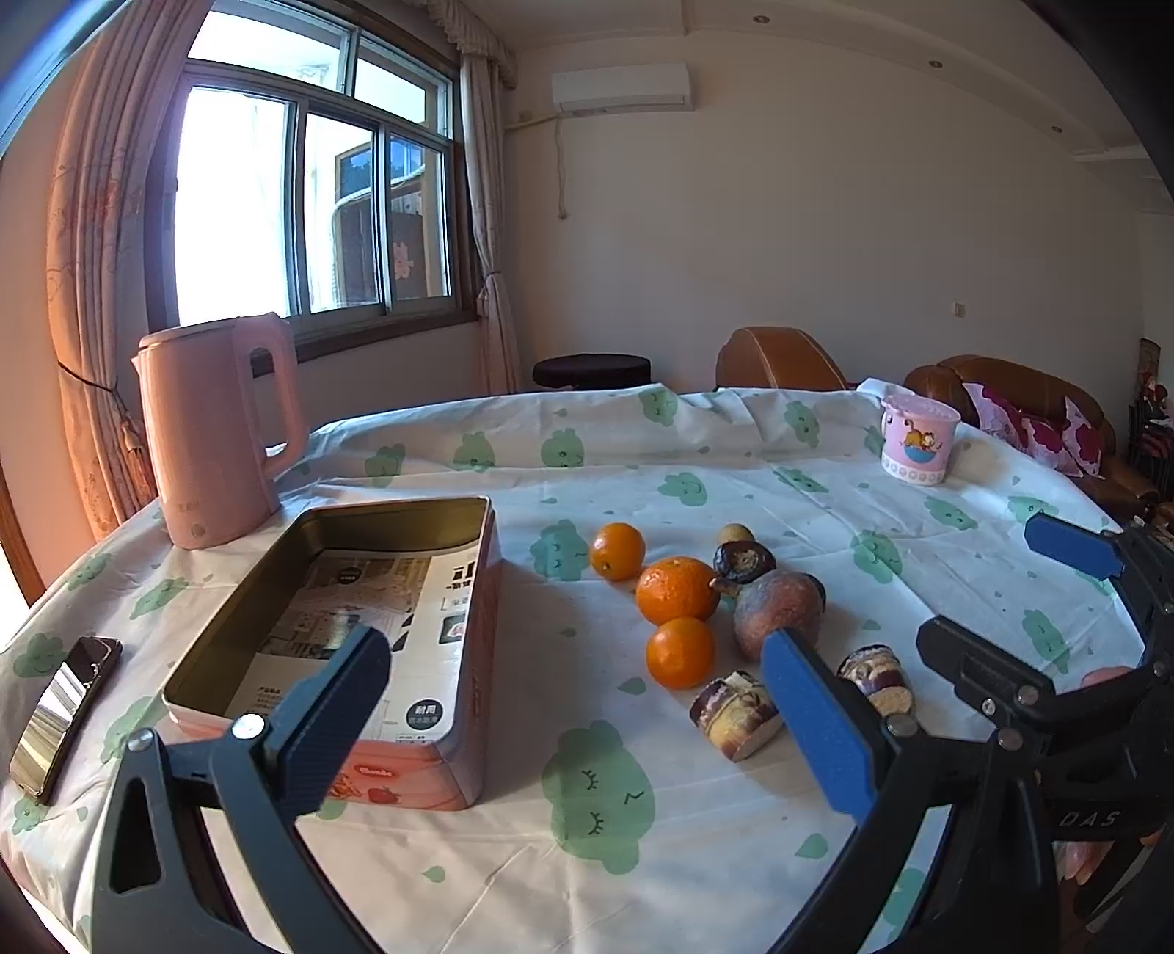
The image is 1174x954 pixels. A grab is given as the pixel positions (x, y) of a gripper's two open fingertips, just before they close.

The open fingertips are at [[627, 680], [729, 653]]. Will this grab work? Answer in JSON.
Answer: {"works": true}

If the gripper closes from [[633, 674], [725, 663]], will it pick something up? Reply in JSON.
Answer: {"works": true}

